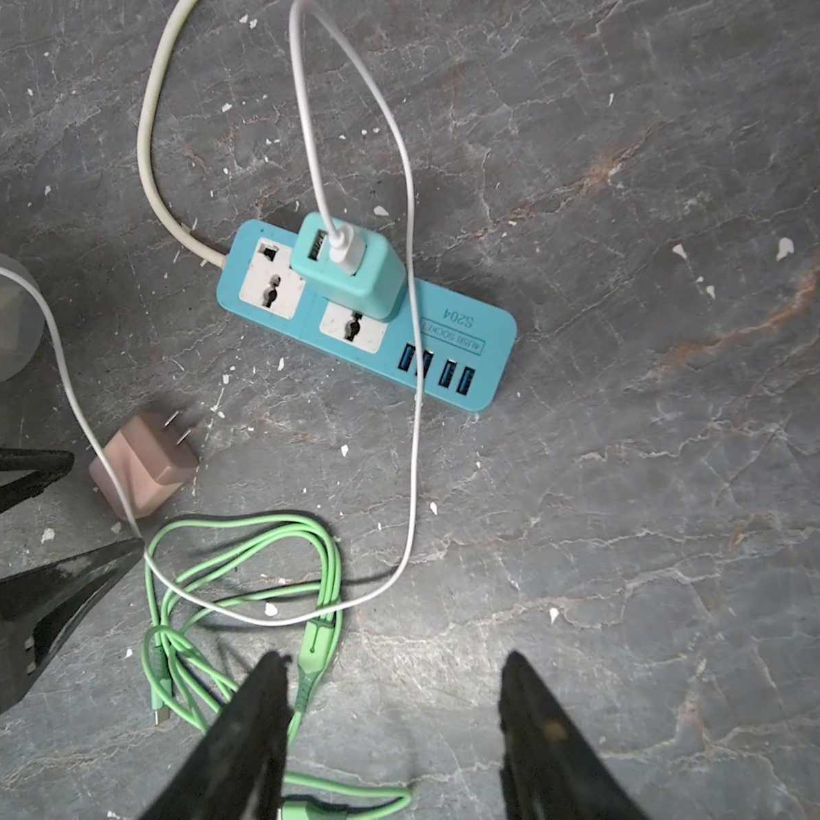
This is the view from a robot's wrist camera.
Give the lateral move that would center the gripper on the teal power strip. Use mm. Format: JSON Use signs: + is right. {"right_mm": 33}
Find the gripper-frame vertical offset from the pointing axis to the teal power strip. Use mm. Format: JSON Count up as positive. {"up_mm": 20}
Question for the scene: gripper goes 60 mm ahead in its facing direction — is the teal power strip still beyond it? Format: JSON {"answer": true}
